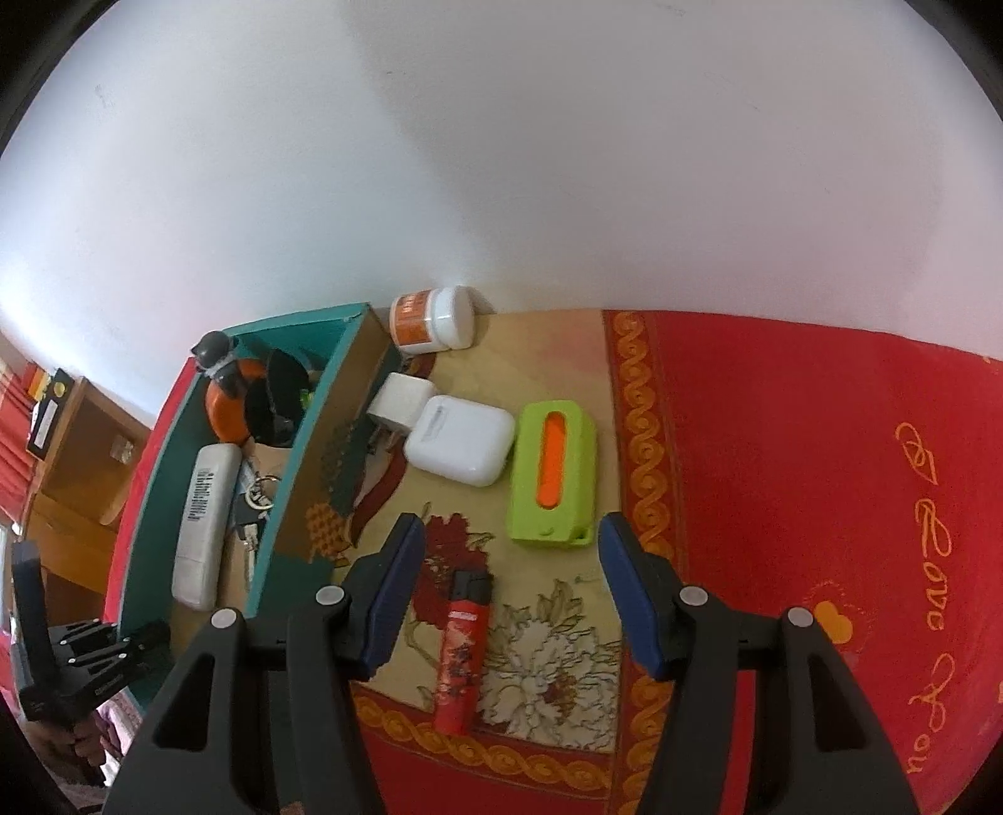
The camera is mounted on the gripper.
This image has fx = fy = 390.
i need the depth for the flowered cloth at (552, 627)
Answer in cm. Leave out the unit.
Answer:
15.6
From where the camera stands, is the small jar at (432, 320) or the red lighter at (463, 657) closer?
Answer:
red lighter
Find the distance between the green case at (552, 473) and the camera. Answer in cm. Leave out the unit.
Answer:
17.5
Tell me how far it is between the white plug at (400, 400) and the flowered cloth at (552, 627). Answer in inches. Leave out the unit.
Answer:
5.7
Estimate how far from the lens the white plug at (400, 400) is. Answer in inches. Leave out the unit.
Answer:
8.5
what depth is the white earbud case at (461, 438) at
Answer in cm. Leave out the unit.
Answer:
19.3
